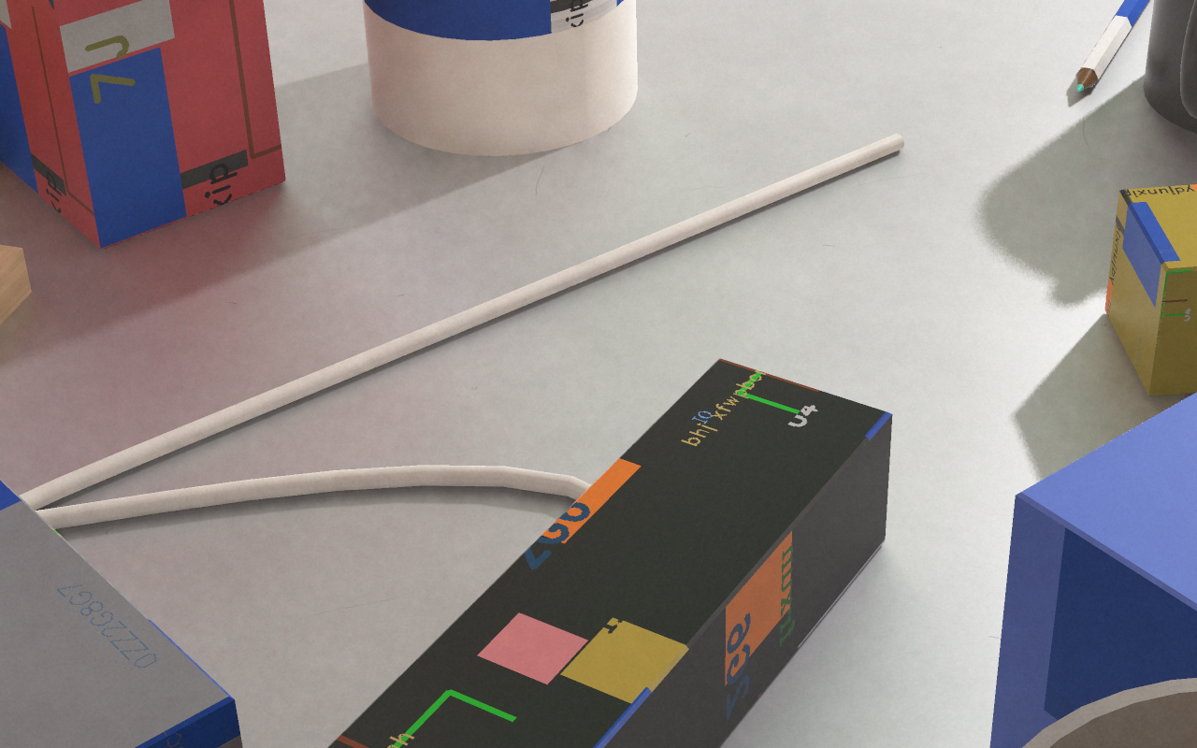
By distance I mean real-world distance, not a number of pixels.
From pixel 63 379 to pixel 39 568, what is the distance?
147 millimetres

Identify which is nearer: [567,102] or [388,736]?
[388,736]

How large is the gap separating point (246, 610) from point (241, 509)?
3.9cm

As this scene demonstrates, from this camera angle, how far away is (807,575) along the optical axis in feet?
1.599

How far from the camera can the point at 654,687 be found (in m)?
0.432

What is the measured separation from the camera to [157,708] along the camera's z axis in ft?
1.378

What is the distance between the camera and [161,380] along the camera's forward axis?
59.3 centimetres

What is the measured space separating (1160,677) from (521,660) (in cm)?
12.4

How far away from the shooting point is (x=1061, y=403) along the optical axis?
1.877 feet

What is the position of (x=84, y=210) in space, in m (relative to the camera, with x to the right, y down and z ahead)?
(-0.152, -0.048, 0.647)

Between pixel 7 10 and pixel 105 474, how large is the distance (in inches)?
6.37

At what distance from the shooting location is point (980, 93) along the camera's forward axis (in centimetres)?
71.5

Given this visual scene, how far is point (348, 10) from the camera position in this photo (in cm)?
78.1

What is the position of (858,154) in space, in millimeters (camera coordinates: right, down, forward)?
(80, -68, 674)

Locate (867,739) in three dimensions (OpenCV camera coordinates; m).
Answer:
(0.058, 0.079, 0.473)

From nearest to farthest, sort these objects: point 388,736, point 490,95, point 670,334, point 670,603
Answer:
point 388,736, point 670,603, point 670,334, point 490,95

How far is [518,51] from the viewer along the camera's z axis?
2.198ft

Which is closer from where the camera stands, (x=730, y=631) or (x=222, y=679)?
(x=730, y=631)

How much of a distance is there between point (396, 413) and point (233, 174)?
0.420ft

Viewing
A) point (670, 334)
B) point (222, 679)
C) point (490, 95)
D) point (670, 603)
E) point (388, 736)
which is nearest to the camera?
point (388, 736)

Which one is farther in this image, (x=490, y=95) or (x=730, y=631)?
(x=490, y=95)

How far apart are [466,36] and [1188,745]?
1.265ft

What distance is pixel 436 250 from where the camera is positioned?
25.37 inches
